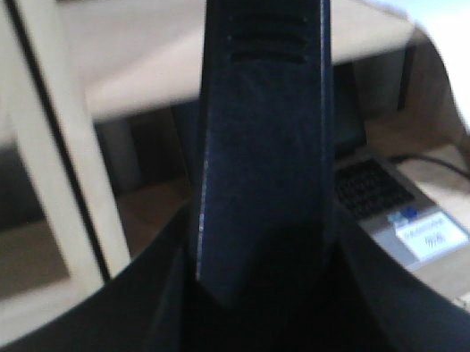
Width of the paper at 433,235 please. 56mm
